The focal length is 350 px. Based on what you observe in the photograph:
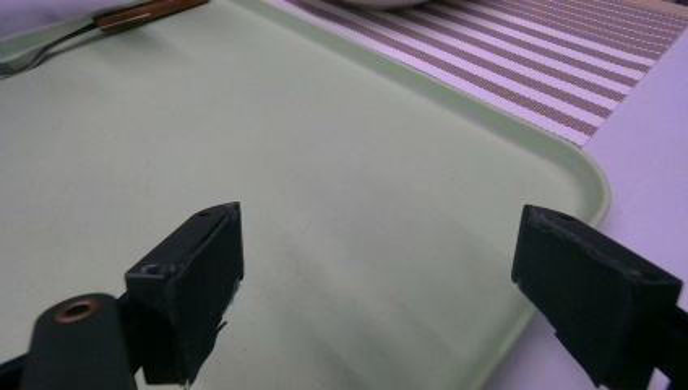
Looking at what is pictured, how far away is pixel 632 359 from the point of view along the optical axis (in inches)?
2.58

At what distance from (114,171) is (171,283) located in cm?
16.2

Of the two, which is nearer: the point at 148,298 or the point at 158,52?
the point at 148,298

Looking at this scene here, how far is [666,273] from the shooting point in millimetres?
63

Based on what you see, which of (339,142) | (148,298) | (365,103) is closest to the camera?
(148,298)

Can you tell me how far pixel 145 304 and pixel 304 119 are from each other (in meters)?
0.164

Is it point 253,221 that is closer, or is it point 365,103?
point 253,221

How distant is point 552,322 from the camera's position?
0.084m

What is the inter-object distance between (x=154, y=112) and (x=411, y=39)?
0.636 ft

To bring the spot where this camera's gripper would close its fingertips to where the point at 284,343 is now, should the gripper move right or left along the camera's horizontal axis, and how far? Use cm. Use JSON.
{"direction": "left", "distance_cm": 3.0}

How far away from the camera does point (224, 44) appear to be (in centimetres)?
27.5

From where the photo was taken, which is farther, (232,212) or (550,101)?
(550,101)

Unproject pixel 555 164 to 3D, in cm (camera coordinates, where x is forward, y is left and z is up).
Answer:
(17.8, -10.8, 1.5)

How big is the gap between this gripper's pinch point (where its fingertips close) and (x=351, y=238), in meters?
0.046

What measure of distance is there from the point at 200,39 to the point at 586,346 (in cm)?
31.0

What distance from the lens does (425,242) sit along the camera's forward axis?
0.154 metres

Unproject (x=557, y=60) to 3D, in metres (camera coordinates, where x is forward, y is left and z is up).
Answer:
(0.253, -0.154, 0.096)

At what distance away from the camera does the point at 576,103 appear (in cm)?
21.9

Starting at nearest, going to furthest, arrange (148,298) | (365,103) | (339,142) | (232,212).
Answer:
(148,298) < (232,212) < (339,142) < (365,103)

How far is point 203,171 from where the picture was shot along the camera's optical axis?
0.613ft

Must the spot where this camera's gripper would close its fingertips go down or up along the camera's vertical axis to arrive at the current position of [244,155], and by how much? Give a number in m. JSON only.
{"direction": "up", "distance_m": 0.028}

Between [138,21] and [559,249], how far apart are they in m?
0.358

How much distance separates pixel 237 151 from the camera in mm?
196

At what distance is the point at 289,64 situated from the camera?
0.826 ft

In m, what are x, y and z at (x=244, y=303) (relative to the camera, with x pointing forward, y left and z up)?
(0.139, 0.039, -0.043)

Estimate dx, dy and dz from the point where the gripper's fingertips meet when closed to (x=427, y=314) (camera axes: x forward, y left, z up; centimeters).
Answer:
(2.1, -2.3, -3.9)

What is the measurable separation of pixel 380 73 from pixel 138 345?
21.3 centimetres
